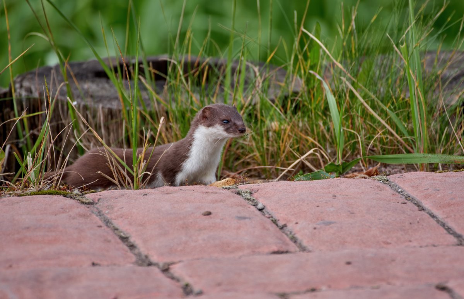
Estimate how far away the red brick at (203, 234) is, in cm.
457.7
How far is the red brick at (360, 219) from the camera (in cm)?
459.3
